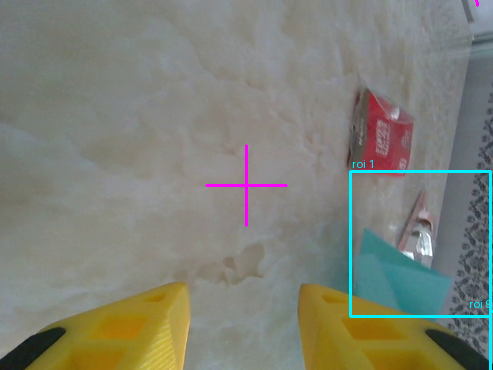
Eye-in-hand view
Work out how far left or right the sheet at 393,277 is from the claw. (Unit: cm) 12.7 centimeters right
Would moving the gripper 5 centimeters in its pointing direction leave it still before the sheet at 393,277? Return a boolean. true
